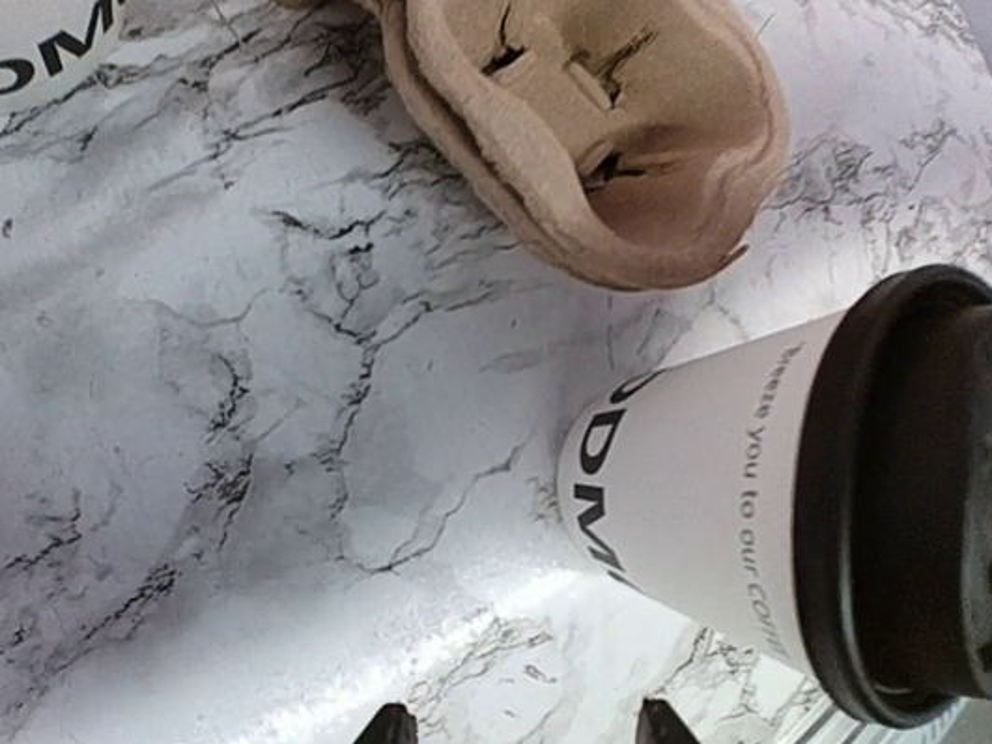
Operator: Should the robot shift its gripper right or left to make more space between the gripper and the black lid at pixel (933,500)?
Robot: Left
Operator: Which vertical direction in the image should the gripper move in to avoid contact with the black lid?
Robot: Down
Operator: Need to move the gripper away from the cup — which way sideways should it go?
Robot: Left
